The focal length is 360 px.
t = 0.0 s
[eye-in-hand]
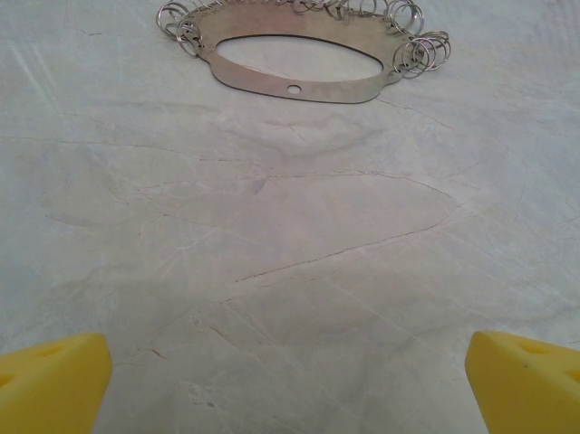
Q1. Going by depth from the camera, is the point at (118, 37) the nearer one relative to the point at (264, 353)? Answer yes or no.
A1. No.

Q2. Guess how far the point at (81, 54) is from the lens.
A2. 23.1 cm.

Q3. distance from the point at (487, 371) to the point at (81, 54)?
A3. 27.5 cm.

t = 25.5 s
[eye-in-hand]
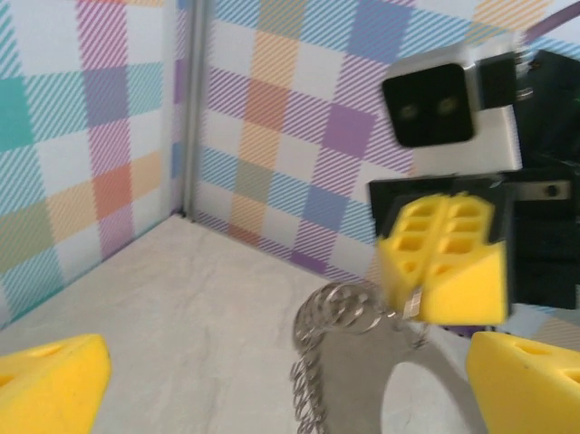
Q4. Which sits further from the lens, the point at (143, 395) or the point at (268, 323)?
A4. The point at (268, 323).

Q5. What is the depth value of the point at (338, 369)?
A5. 15.8 cm.

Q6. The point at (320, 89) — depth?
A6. 66.8 cm.

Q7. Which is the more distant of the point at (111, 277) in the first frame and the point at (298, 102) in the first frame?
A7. The point at (298, 102) in the first frame.

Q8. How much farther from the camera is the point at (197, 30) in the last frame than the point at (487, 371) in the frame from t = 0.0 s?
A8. 59.2 cm.

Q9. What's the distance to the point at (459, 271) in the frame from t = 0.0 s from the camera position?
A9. 15.8 cm.

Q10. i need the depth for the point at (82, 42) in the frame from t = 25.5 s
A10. 49.7 cm.

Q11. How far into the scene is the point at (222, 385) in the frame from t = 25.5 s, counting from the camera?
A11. 51.3 cm.

